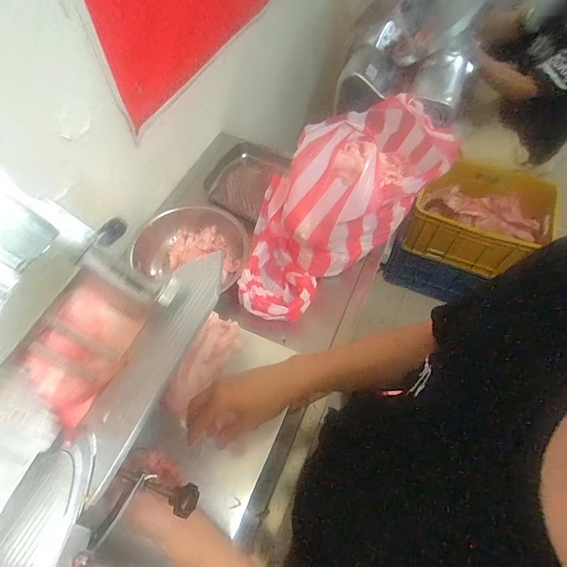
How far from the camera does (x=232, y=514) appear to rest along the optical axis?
0.541 m

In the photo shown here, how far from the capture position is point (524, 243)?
4.480 ft

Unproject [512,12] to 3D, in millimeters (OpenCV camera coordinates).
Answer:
(773, -915, 1257)

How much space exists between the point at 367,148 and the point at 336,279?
1.239 feet

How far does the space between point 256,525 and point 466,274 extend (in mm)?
1274

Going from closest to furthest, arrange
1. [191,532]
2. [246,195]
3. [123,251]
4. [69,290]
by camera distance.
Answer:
[191,532] < [69,290] < [123,251] < [246,195]

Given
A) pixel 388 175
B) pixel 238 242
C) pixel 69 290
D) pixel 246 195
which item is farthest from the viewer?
pixel 246 195

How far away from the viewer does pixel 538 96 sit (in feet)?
4.245

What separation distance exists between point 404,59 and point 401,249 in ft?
2.263

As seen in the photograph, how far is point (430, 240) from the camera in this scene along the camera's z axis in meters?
1.449

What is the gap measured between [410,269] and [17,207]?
1.518 m

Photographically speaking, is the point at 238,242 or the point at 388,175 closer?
the point at 388,175

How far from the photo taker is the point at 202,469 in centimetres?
56.4

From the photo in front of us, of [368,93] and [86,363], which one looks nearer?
[86,363]

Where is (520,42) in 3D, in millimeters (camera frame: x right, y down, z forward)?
(1003, -1019, 1574)

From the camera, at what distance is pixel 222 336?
2.158 feet

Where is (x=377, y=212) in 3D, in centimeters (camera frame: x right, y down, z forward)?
(20.1, -15.3, 79.9)

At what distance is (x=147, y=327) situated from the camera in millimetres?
536

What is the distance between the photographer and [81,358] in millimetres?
464

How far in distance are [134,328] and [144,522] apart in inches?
9.39

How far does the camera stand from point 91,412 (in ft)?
1.492

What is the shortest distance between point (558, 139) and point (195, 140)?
1401mm

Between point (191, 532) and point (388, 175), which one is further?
point (388, 175)
